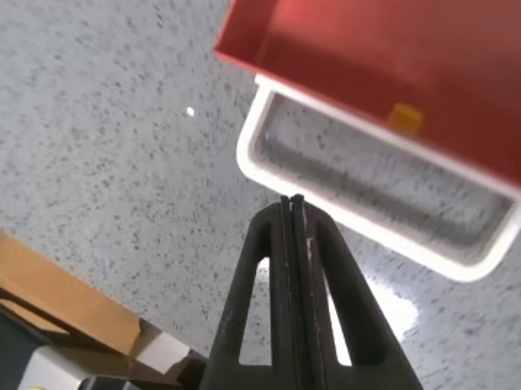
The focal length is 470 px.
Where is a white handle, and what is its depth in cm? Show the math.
Pixel: (462, 269)
Edges: (245, 124), (509, 245)
Size in the image = √((509 − 245)² + (245 − 124)²) = 290 px
Physical size ≈ 14.9 cm
Distance from the camera = focal length × physical size / size in the image = 470 × 14.9 / 290 = 24.1 cm
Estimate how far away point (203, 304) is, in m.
0.327
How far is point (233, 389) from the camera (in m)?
0.073
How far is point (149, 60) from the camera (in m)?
0.306
